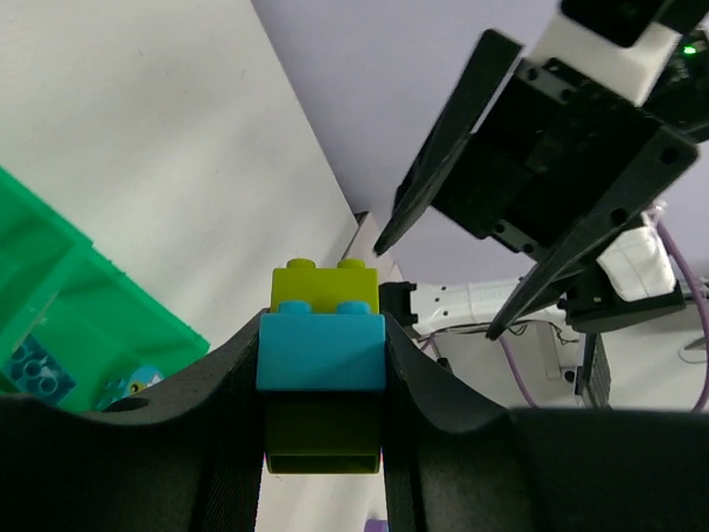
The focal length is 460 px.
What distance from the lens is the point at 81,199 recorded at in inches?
15.93

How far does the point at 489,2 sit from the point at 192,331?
61.5 cm

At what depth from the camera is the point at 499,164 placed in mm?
250

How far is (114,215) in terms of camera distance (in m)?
0.432

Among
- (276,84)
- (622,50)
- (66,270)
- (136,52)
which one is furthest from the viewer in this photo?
(276,84)

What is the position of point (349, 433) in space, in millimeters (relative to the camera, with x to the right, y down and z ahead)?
(-1, 42, 115)

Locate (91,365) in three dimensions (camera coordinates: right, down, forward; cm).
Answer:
(-22.1, 8.4, 38.0)

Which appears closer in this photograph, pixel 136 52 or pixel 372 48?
pixel 136 52

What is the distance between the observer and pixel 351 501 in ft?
2.337

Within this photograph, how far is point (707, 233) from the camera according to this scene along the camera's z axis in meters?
0.777

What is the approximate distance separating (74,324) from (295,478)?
356mm

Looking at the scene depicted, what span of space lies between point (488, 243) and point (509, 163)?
688mm

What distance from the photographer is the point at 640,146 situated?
215mm

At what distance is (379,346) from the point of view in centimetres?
11.4

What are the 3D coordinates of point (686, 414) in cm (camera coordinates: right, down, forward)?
(2.4, 1.1, 3.4)

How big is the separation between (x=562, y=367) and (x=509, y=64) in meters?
0.896

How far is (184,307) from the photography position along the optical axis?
0.486 m

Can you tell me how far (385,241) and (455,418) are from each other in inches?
6.09

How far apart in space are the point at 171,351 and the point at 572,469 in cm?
41.9

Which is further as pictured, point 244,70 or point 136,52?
point 244,70

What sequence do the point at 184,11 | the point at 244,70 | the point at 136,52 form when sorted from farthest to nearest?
the point at 244,70 > the point at 184,11 > the point at 136,52

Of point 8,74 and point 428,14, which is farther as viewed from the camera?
point 428,14

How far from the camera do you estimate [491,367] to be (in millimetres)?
1184
